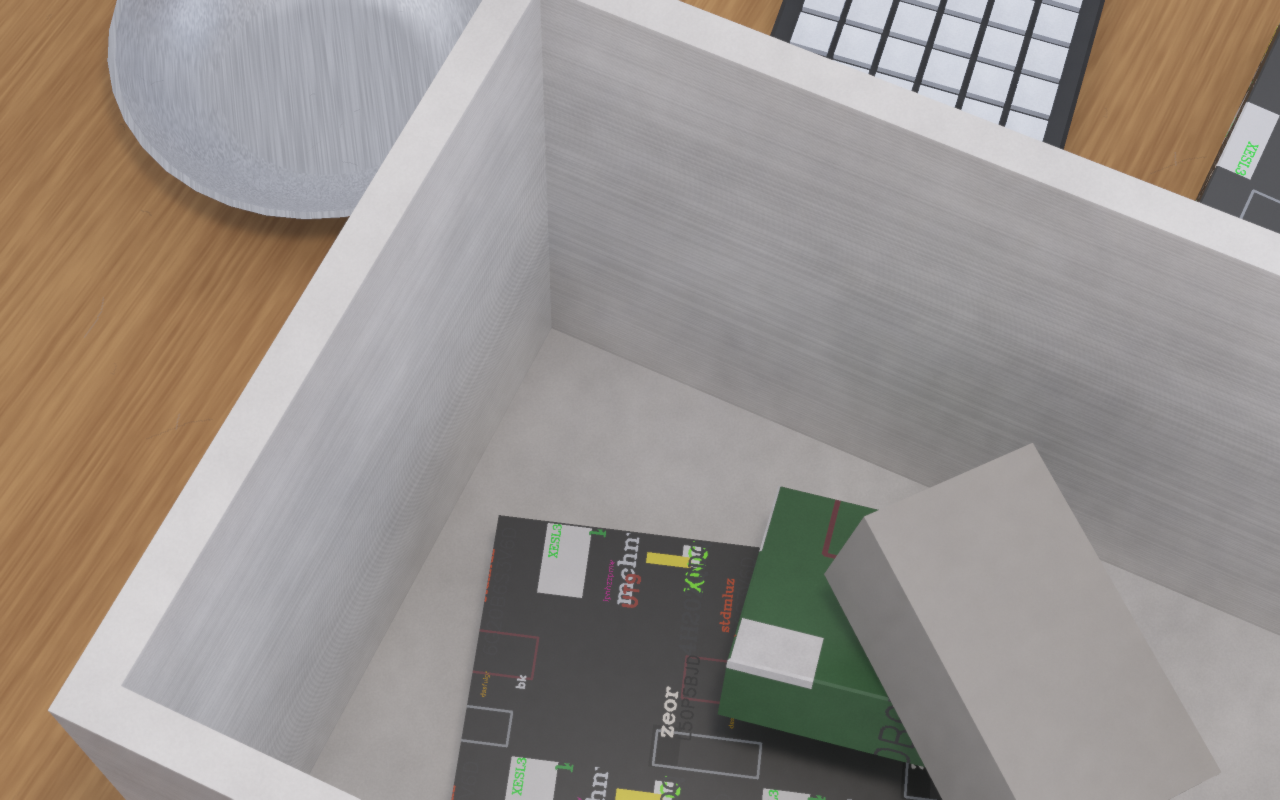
From the camera, how far is the bowl at x=277, y=92?
A) 31.9 in
B) 22.0 in
Answer:
A
Need the farther of the surface at x=25, y=703 and the surface at x=507, y=89 from the camera.
A) the surface at x=25, y=703
B) the surface at x=507, y=89
Answer:
A
The surface at x=1243, y=651 vs the surface at x=1121, y=314: is the first one nearer the camera?
A) Yes
B) No
Answer:
B
the depth at the surface at x=734, y=535?
A) 28.8 in
B) 7.8 in
C) 15.0 in
Answer:
A
What's the camera's distance to the surface at x=748, y=113?
A) 22.9 in
B) 105.3 in
C) 49.1 in
Answer:
A
how far away is the surface at x=1121, y=314 from the bowl at x=277, y=92
A) 15.1 in
B) 7.4 in
Answer:
A
